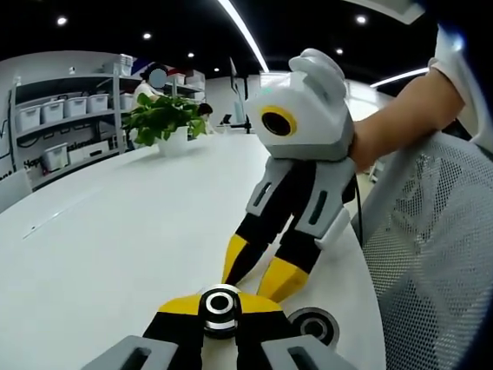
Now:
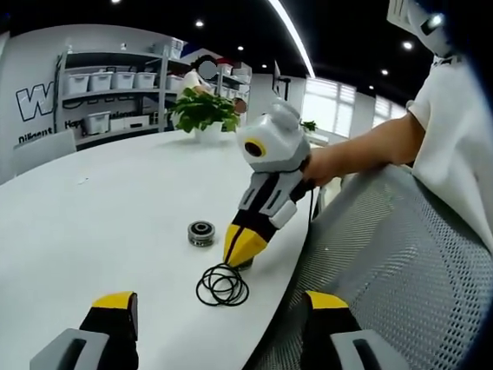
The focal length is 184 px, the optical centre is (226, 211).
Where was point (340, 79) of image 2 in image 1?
hidden
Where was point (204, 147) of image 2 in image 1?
[171, 159]
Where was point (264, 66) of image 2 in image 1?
[216, 70]
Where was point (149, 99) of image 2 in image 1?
[106, 123]
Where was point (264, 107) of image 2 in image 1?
[226, 109]
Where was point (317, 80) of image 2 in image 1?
[271, 73]
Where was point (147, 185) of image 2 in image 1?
[106, 224]
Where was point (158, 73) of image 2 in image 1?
[110, 93]
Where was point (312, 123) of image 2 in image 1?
hidden
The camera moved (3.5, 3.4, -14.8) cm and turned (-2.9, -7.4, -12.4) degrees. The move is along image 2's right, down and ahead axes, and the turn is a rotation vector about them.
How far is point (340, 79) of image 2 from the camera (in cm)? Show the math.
Match in image 1: hidden, so can't triangulate
Depth ≈ 351.4 cm
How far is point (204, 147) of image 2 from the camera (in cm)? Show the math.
Match in image 1: (171, 159)
Lens distortion: small
With the camera's turn undone = (171, 159) rotated by (2.9, 7.4, 12.4) degrees = (208, 142)
Shift in y = 142 − 147 = -5 px, too small to triangulate
Depth ≈ 86.5 cm
